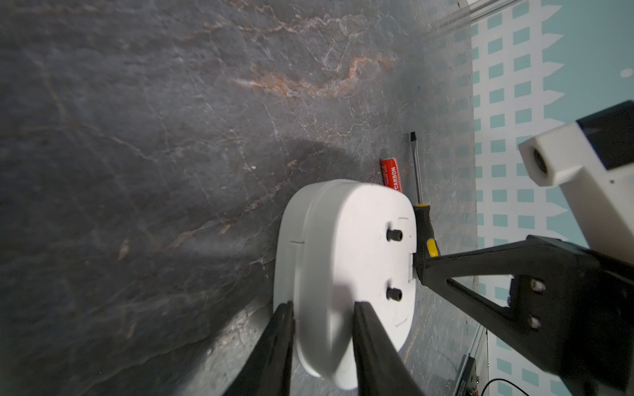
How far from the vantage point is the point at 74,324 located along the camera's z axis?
0.064 metres

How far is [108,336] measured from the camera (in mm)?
69

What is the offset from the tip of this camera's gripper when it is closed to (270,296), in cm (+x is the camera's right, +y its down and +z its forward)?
(-2.5, -0.1, 1.6)

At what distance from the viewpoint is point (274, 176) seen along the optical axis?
0.376ft

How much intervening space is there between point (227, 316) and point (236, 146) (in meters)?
0.070

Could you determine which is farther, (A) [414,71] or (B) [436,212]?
(B) [436,212]

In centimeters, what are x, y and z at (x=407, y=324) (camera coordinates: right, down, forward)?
(5.6, 7.9, 14.2)

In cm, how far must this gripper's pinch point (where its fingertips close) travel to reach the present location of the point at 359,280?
2.3

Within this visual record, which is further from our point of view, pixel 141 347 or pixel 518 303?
pixel 518 303

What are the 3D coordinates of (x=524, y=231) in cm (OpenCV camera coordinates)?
(49.6, 9.0, 53.6)

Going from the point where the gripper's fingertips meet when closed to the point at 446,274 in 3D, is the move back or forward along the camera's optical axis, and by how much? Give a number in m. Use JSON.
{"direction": "forward", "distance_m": 0.078}

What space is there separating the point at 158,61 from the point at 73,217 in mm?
55

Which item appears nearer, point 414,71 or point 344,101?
point 344,101

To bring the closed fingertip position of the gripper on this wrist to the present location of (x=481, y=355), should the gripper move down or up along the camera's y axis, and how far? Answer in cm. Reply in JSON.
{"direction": "down", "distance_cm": 30.9}

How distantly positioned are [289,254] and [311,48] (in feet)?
0.375

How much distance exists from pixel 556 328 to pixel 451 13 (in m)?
0.466

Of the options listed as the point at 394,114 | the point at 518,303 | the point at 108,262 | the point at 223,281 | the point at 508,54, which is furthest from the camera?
the point at 508,54

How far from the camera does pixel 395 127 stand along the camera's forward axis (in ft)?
0.716

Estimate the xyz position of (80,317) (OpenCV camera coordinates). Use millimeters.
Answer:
(-70, 34, 65)

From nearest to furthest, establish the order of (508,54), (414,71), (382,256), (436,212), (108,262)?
(108,262), (382,256), (414,71), (436,212), (508,54)

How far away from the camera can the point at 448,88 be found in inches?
14.36

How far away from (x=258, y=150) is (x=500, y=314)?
0.638 feet

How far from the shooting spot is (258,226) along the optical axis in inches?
4.23

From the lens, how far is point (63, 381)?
2.44 inches

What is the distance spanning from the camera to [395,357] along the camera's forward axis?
0.066 meters

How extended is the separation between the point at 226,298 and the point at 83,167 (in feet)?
0.214

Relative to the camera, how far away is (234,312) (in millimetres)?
98
